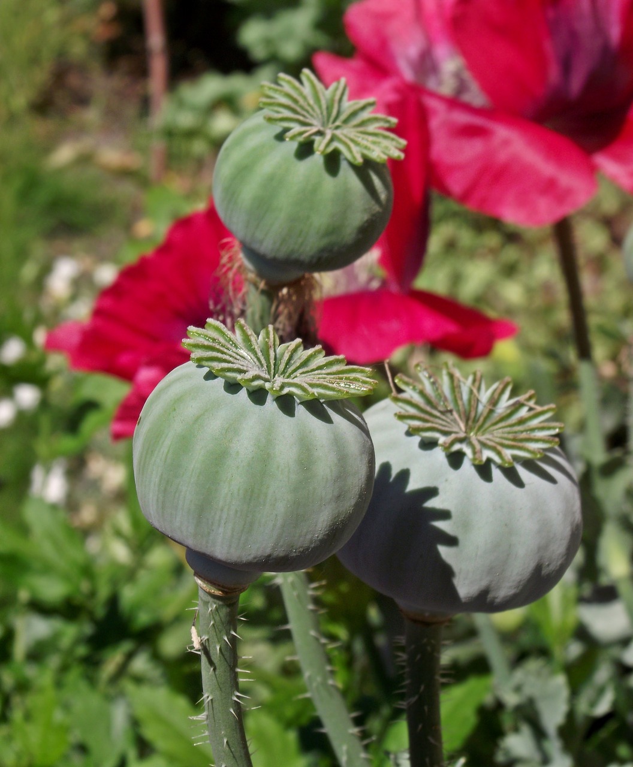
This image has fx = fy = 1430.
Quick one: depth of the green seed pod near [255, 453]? 23.0 cm
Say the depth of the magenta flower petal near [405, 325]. 33.7 cm
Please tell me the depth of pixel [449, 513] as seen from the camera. 25.2 cm
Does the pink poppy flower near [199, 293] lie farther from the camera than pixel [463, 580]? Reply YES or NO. YES
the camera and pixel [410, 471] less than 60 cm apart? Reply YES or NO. YES
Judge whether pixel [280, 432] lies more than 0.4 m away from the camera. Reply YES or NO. NO
